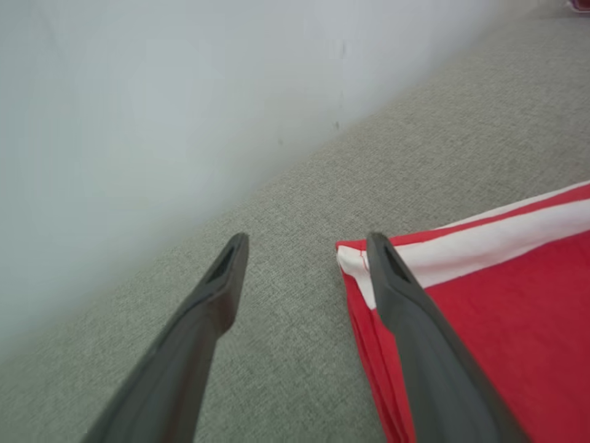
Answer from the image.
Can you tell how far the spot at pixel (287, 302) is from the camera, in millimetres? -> The spot at pixel (287, 302) sits about 142 millimetres away.
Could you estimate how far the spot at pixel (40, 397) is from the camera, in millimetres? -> About 141 millimetres.
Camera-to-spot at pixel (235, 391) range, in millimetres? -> Maybe 120 millimetres.
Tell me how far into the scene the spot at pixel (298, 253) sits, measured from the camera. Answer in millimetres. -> 162 millimetres, roughly.
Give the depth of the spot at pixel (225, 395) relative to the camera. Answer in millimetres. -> The camera is 119 millimetres from the spot at pixel (225, 395).
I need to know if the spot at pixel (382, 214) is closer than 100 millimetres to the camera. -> No.
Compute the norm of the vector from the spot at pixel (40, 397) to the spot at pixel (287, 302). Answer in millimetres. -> It's about 127 millimetres.
